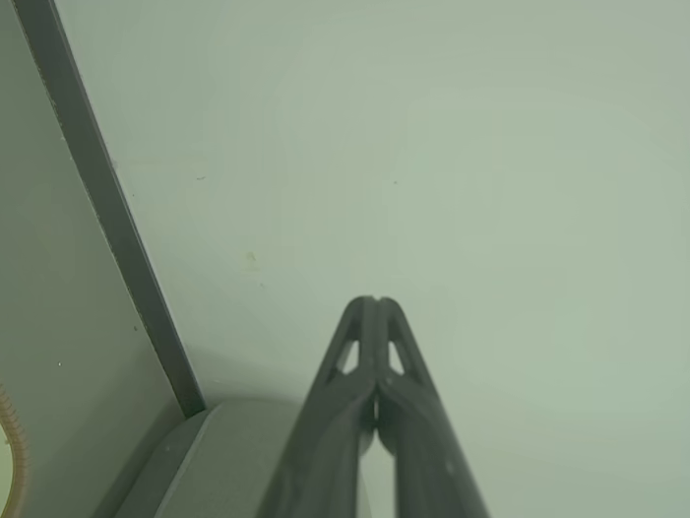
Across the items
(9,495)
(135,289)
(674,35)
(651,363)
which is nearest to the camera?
(9,495)

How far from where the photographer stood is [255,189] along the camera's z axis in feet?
1.97

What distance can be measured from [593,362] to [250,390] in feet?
1.66

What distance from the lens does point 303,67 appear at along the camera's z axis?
529 mm

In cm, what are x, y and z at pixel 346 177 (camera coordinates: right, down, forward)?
(0.4, -9.9, 59.5)

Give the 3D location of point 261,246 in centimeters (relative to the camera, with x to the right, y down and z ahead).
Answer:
(-10.8, -1.6, 63.5)

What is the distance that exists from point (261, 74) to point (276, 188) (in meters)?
0.13

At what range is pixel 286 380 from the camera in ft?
2.42

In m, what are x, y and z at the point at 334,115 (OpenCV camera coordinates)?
(-0.010, -0.160, 0.550)

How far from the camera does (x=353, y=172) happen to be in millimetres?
594

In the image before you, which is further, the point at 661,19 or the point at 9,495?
the point at 661,19

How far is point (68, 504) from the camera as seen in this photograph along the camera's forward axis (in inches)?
24.28

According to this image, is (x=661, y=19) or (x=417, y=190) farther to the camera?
(x=417, y=190)

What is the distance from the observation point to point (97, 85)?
0.57 m

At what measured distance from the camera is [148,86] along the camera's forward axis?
1.845ft

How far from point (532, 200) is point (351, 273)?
0.802ft

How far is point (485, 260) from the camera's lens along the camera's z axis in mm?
608

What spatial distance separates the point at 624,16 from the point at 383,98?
0.836 feet

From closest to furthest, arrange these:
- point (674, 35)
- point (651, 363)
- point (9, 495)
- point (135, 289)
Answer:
point (9, 495), point (674, 35), point (651, 363), point (135, 289)

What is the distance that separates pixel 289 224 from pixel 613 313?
41.6 cm

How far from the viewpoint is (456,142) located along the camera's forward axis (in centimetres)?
57.0

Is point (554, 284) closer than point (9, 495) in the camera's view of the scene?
No

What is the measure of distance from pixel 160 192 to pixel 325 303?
25.9 centimetres
